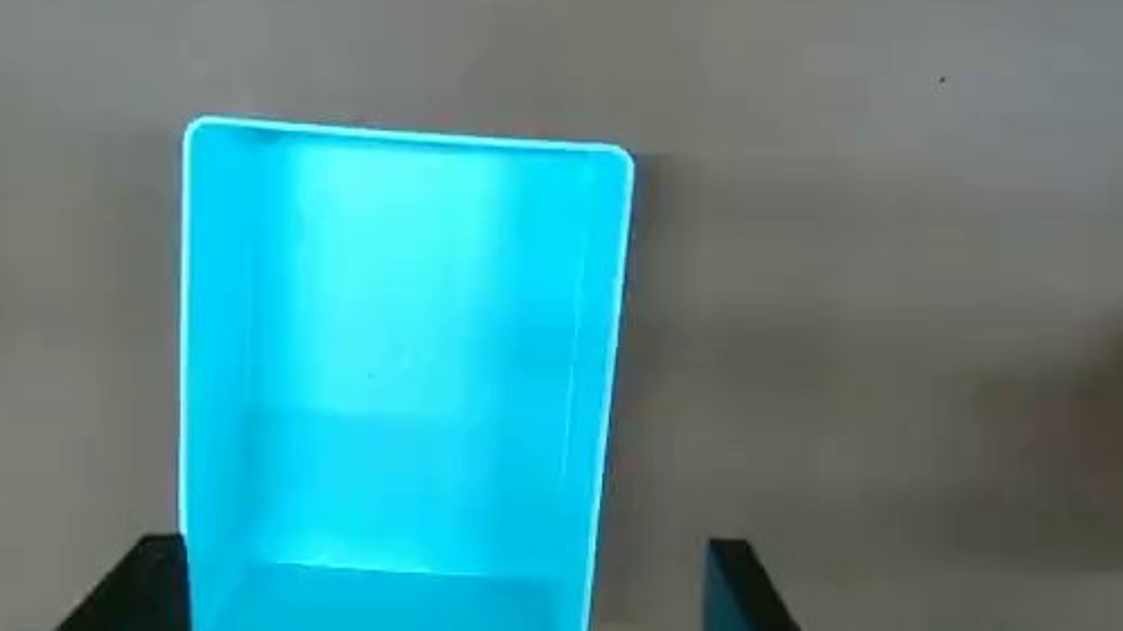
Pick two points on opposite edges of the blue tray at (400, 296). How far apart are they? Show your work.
Real span: about 24.3 cm
Edge pixels: (182, 387), (607, 415)
Span in the image = sqrt((607 - 182)^2 + (415 - 387)^2) = 426 px
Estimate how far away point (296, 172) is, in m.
0.57
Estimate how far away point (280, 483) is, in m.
0.61
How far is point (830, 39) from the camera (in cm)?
56.1
